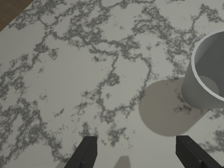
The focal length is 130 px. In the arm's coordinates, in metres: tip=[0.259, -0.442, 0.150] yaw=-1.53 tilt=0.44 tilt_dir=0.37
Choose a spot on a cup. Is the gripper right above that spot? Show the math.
Cup: pixel (220, 71)
Where the gripper would land: (140, 139)
Gap right in the picture ≈ 0.120 m
Gap up in the picture ≈ 0.092 m
Picture right, in the arm's axes = (cos(yaw), sin(yaw)) = (cos(-1.53), sin(-1.53)) = (0.041, -0.999)
Picture up, in the arm's axes = (-sin(yaw), cos(yaw)) = (0.999, 0.041)
Move = gap right × picture right + gap up × picture up = 0.120 × (0.041, -0.999) + 0.092 × (0.999, 0.041) = (0.097, -0.116) m
Target = tip + move = (0.259, -0.442) + (0.097, -0.116) = (0.356, -0.558) m
Distance to move = √(0.097² + (-0.116)²) = 0.151 m
Lined up (within 0.02 m)? 0.151 ≥ 0.02, so no
